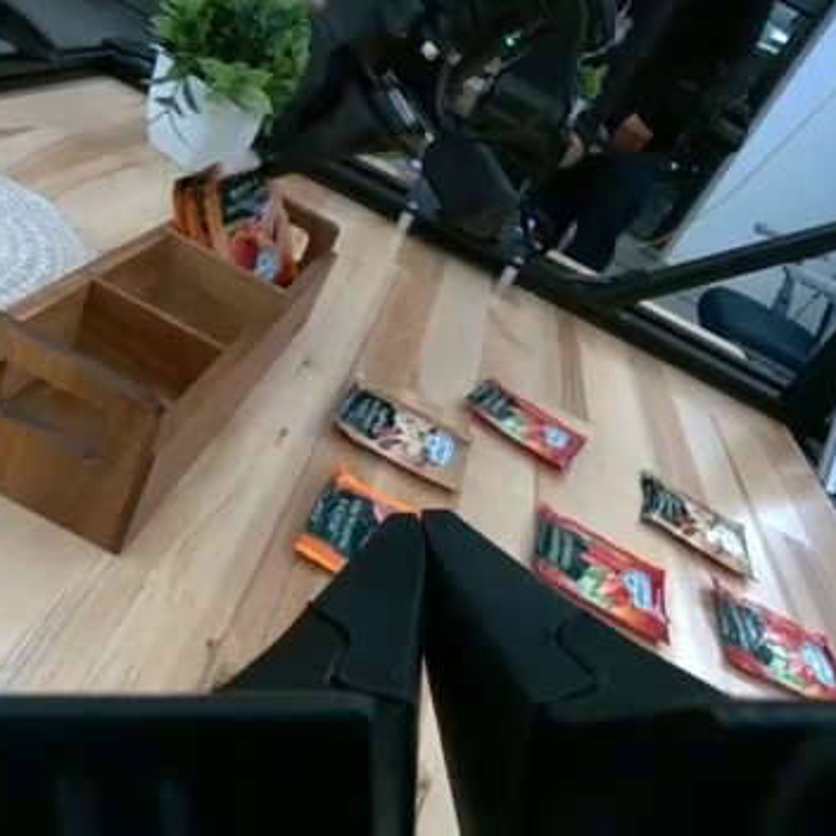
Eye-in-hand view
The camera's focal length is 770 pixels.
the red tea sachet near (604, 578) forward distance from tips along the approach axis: 241 millimeters
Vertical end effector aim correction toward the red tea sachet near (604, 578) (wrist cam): down
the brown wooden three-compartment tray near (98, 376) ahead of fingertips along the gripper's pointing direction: 136 millimeters
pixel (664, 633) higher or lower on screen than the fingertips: lower
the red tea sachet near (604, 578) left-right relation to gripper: right
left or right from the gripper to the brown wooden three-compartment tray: left
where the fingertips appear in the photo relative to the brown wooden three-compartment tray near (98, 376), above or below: below
